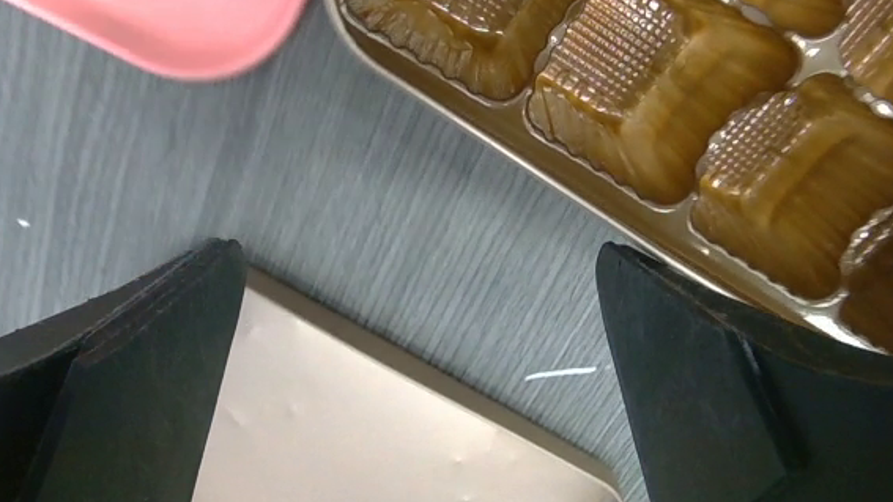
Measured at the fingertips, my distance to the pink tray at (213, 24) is 86 mm.
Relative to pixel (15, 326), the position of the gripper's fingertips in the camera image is higher.
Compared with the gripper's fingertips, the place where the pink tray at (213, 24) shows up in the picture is higher.
